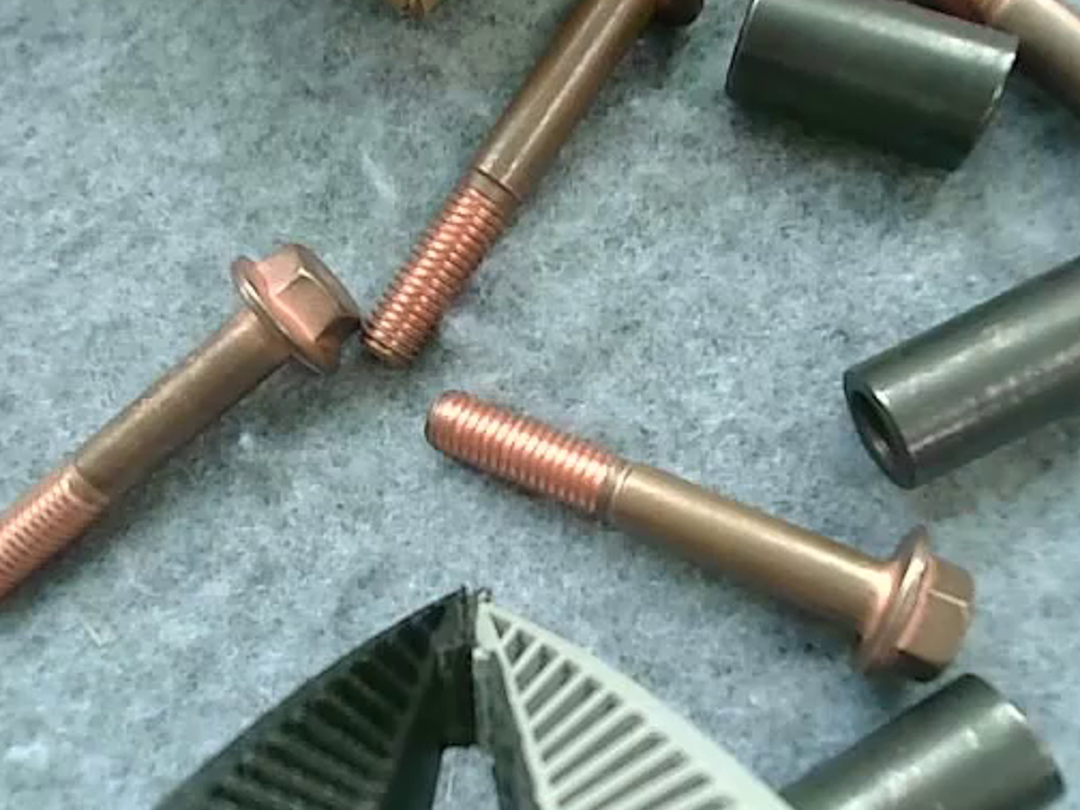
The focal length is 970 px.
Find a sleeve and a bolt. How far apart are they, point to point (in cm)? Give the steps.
Sleeve: at (928, 778), depth ≈ 11.7 cm
Bolt: at (701, 532), depth ≈ 12.9 cm
Difference in the image plane ≈ 3.8 cm
Depth difference = 12.9 - 11.7 = 1.2 cm
Straight-line distance = √(difference in the image plane² + depth difference²) = √(3.8² + 1.2²) = 4.0 cm
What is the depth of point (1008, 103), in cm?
13.9
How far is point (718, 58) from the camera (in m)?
0.14
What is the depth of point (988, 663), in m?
0.13
